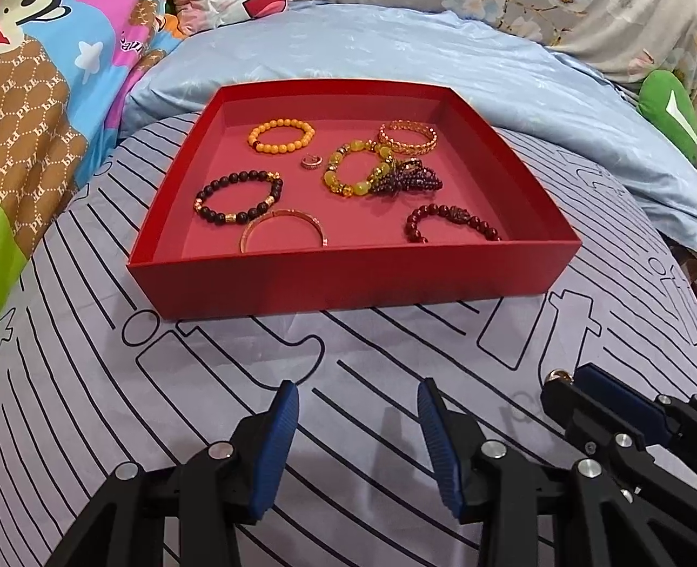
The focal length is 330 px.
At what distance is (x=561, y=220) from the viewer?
0.171 meters

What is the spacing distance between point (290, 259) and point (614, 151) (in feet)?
1.669

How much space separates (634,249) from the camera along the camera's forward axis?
0.786ft

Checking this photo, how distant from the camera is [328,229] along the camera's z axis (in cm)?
21.8

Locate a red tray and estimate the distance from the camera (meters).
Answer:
[347,287], 0.162 meters

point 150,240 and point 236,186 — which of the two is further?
point 236,186

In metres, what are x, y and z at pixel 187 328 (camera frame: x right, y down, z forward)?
(-0.090, 0.024, 0.169)

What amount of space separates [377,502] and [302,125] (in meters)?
0.314

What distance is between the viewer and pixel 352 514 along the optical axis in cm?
11.9

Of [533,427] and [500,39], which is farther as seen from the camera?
[500,39]

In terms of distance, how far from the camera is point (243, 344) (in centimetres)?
16.5

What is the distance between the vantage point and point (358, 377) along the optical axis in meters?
0.157

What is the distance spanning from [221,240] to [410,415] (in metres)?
0.157

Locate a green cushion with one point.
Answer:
[671,111]

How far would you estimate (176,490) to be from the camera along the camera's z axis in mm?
65

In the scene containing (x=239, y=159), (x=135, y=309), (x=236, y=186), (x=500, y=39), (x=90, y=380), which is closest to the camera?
(x=90, y=380)

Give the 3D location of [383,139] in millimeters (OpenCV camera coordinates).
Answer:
(32, -136, 291)

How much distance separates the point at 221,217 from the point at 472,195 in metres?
0.194

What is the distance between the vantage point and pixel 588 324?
0.600ft

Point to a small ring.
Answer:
[310, 160]

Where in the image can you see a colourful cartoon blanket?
(6, 111)

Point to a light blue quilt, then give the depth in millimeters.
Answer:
[411, 51], 444 millimeters
